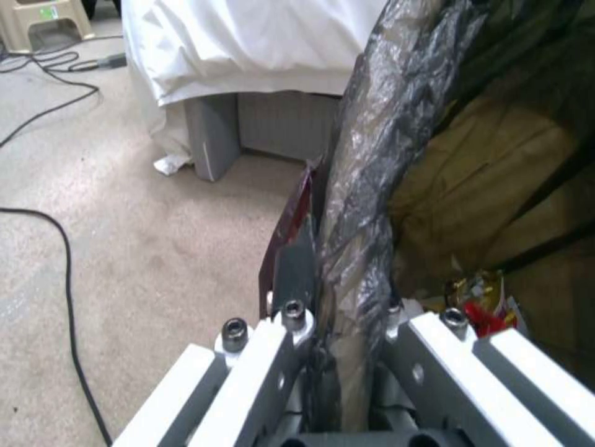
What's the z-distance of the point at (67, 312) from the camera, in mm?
503 millimetres.
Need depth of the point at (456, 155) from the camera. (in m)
0.208 metres.
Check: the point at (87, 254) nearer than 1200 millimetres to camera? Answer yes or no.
Yes.
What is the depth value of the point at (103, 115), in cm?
97.5 centimetres.
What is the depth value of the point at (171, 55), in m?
0.540 metres.
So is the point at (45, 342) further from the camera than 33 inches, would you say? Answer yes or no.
No.
